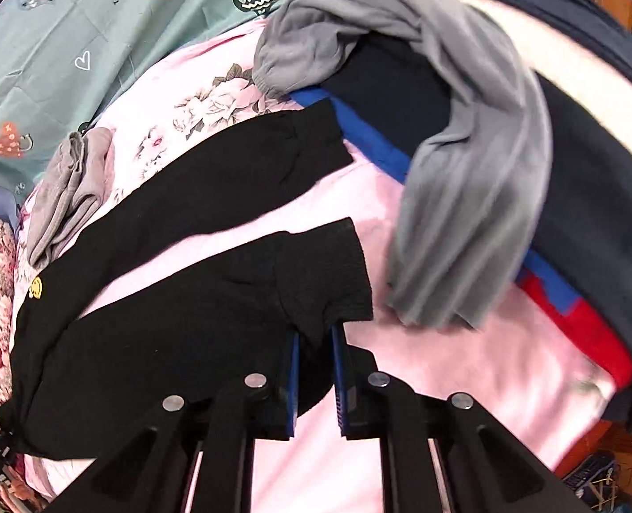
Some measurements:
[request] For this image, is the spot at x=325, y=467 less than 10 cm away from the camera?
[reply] Nope
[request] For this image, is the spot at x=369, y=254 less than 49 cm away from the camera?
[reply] Yep
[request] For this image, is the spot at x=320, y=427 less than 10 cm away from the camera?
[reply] Nope
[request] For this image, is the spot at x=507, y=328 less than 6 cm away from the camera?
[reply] Nope
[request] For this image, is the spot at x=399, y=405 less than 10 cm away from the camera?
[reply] Yep
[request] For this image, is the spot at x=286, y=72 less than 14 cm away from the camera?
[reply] Nope
